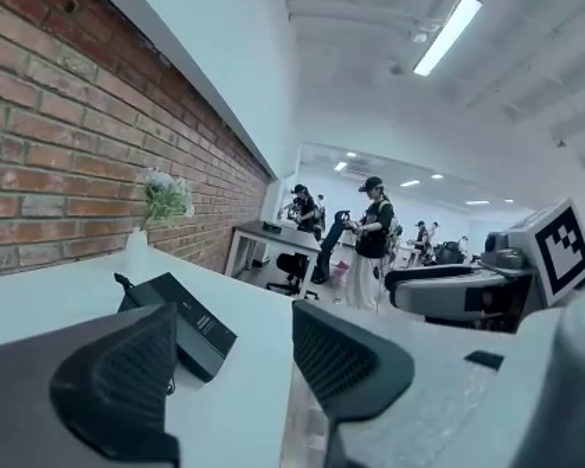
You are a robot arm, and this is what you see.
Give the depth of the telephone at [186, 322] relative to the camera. In this image, the depth of the telephone at [186, 322] is roughly 32 centimetres.
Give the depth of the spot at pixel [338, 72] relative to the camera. In this image, the depth of the spot at pixel [338, 72] is roughly 261 centimetres.
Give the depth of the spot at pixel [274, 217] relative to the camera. In this image, the depth of the spot at pixel [274, 217] is roughly 334 centimetres.
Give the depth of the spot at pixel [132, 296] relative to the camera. In this image, the depth of the spot at pixel [132, 296] is roughly 27 centimetres.
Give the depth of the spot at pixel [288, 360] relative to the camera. In this image, the depth of the spot at pixel [288, 360] is roughly 42 centimetres.
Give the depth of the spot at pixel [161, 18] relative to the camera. In this image, the depth of the spot at pixel [161, 18] is roughly 28 centimetres.
